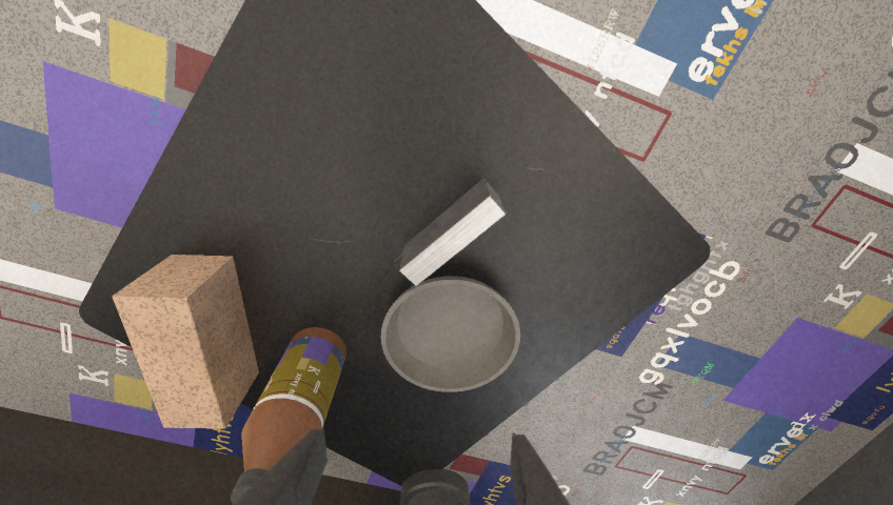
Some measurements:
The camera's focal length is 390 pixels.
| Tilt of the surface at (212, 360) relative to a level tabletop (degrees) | 90 |
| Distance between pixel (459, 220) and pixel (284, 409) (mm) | 200 |
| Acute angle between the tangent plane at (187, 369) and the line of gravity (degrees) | 90 |
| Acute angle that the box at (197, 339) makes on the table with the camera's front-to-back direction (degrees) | 4 |
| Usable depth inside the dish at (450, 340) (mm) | 21 |
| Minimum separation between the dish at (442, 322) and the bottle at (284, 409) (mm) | 46 |
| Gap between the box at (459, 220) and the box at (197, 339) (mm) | 159 |
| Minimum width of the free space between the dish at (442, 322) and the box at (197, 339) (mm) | 137 |
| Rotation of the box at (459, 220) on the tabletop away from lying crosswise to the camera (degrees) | 42 |
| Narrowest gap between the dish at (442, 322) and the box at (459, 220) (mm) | 14 |
